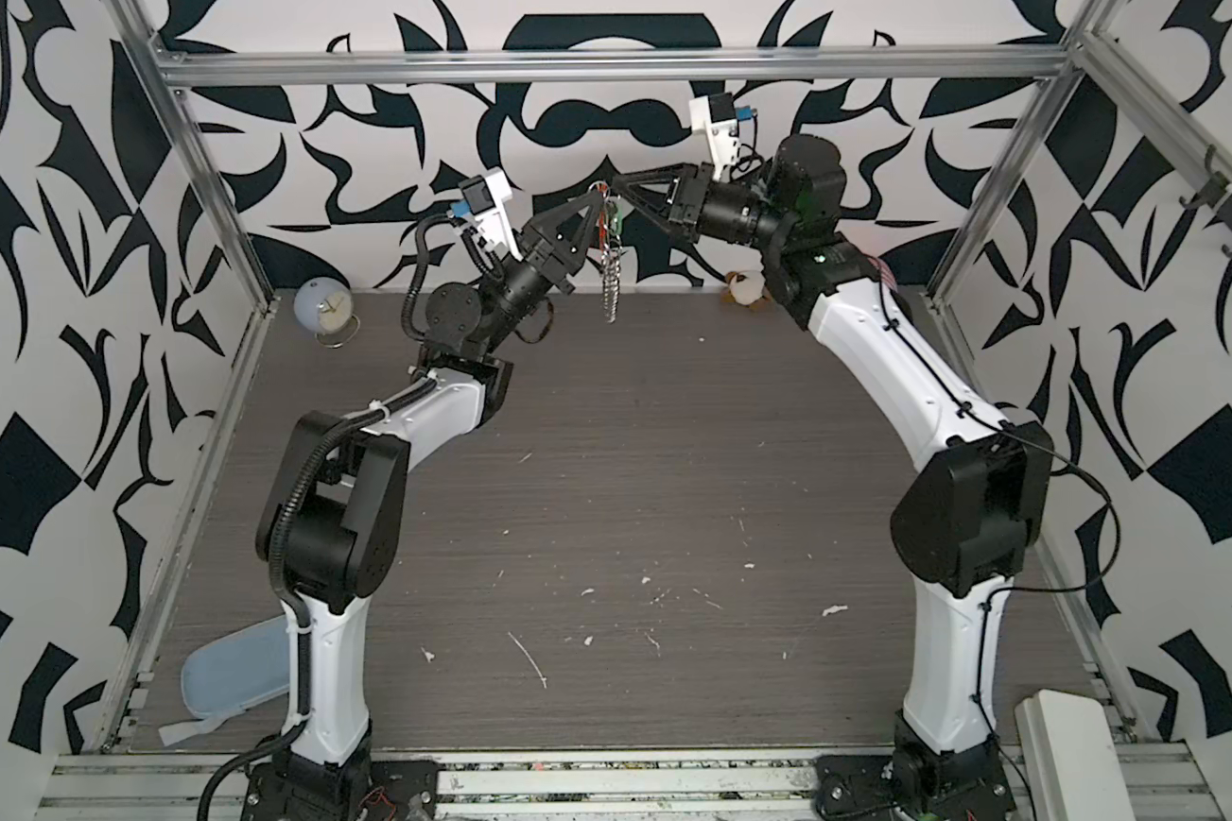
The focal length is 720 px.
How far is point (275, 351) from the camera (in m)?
1.209
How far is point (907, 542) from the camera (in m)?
0.586
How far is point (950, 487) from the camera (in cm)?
51.8
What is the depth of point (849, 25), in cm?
94.2
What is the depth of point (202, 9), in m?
0.917
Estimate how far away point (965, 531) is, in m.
0.541
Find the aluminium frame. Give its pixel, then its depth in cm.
(1033, 56), 96.8 cm
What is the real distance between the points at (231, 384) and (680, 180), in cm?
84.3
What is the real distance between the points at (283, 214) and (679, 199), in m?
0.726
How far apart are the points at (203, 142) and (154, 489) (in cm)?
50.3
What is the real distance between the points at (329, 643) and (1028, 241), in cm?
108.2
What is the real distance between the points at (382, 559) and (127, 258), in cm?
61.5
